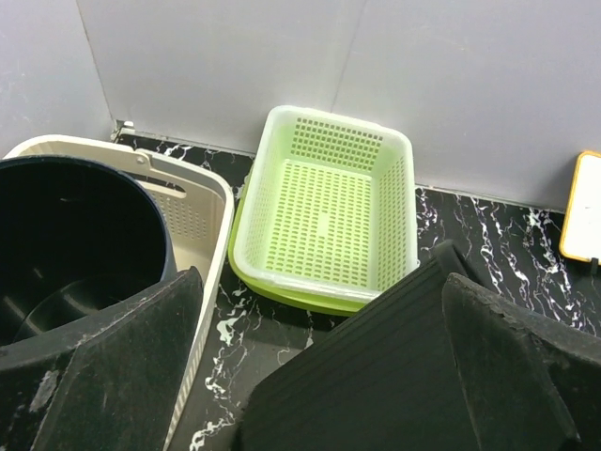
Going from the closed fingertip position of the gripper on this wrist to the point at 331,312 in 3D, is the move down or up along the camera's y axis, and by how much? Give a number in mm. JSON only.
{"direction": "down", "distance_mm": 110}

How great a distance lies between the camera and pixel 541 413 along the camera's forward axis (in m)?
0.08

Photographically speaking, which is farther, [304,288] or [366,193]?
[366,193]

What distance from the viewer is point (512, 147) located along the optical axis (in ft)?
2.49

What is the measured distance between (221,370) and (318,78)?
1.595ft

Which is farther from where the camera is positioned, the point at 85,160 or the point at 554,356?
the point at 85,160

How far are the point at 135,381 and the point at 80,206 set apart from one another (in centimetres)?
41.8

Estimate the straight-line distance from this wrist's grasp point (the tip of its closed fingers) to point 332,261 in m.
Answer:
0.54

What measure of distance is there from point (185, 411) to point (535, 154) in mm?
757

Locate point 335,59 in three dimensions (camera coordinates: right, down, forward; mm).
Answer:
(58, -268, 656)

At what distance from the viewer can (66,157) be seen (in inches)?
16.00

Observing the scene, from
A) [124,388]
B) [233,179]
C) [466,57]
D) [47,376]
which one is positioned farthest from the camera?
[233,179]

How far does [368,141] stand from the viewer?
0.75m

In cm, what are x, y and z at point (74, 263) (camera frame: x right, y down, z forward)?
(-29.1, 4.9, 54.1)

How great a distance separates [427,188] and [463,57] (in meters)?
0.27

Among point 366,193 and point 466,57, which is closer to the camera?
point 466,57

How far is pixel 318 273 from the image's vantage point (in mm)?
668

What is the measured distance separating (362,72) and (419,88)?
10.3 centimetres

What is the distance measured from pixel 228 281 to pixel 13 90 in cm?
37.0

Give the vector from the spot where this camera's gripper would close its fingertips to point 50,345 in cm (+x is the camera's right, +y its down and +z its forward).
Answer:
(-5.7, 0.3, -6.7)

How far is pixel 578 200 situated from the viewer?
2.474 feet

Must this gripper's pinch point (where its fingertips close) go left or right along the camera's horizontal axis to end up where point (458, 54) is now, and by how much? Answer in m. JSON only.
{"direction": "right", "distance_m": 0.244}

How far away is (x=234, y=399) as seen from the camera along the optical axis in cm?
55.5

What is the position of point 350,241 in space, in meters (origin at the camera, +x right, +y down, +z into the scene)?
(0.090, 0.029, 0.713)

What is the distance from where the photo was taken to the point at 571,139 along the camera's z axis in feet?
2.40

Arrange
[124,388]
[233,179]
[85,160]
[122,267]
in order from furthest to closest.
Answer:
[233,179]
[122,267]
[85,160]
[124,388]

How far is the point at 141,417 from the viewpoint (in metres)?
0.10
